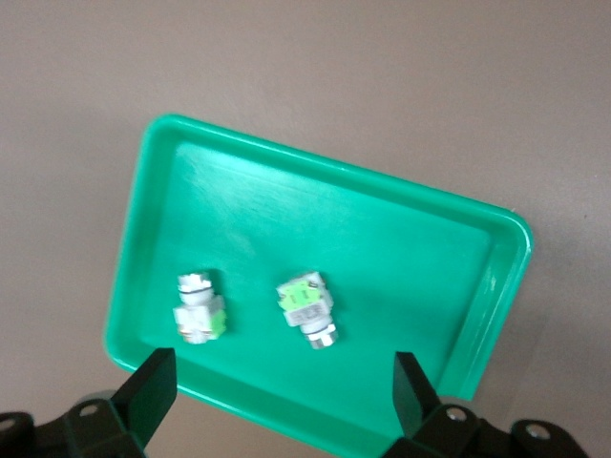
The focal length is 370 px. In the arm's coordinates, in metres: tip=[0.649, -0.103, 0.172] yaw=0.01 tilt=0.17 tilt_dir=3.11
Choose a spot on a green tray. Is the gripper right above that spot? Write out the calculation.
Green tray: at (421, 258)
Where the gripper would land: (329, 286)
Error right in the image ~ 0.080 m
Error up in the image ~ 0.025 m
Image right, in the arm's axes = (cos(yaw), sin(yaw)) = (cos(0.01), sin(0.01)) = (1.000, 0.010)
Image up, in the arm's axes = (-sin(yaw), cos(yaw)) = (-0.010, 1.000)
Move = error right * image right + error up * image up = 0.080 * (1.000, 0.010) + 0.025 * (-0.010, 1.000) = (0.080, 0.026) m
Target = tip + move = (0.649, -0.103) + (0.080, 0.026) = (0.729, -0.077) m
Distance to move = sqrt(0.080**2 + 0.026**2) = 0.084 m
Lined up (within 0.02 m)? 0.084 >= 0.02, so no
